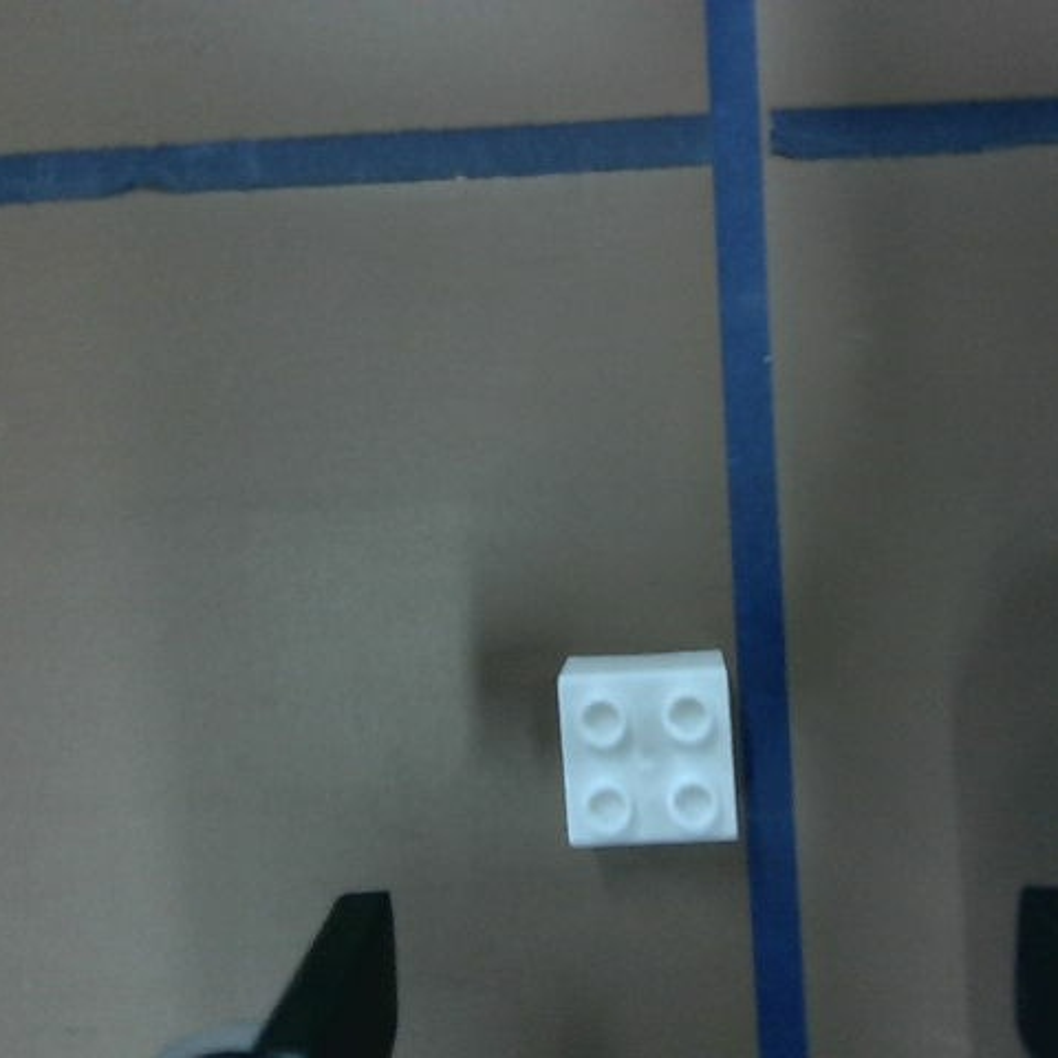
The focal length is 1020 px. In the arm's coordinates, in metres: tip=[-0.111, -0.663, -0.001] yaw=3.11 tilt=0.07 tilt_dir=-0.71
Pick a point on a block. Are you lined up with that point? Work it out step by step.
Block: pixel (649, 728)
Going straight down, the gripper lands at: (708, 847)
Gap right in the picture ≈ -0.010 m
Gap up in the picture ≈ 0.025 m
Picture right, in the arm's axes = (cos(yaw), sin(yaw)) = (cos(3.11), sin(3.11)) = (-1.000, 0.032)
Picture up, in the arm's axes = (-sin(yaw), cos(yaw)) = (-0.032, -1.000)
Move = gap right × picture right + gap up × picture up = -0.010 × (-1.000, 0.032) + 0.025 × (-0.032, -1.000) = (0.009, -0.025) m
New position = tip + move = (-0.111, -0.663) + (0.009, -0.025) = (-0.102, -0.688) m
Length of the move = √(0.009² + (-0.025)²) = 0.027 m
Lined up (within 0.02 m)? 0.027 ≥ 0.02, so no
